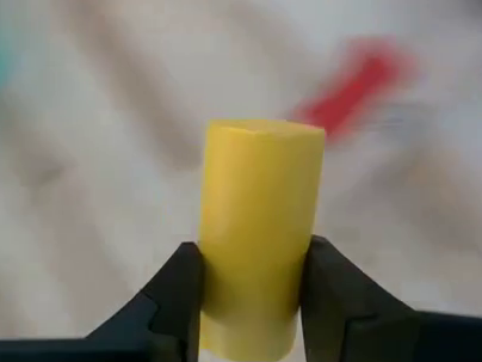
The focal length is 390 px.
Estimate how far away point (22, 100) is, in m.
0.383
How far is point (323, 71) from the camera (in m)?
0.245
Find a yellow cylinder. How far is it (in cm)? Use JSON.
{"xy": [264, 153], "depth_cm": 8.5}
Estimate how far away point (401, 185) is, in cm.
22.9
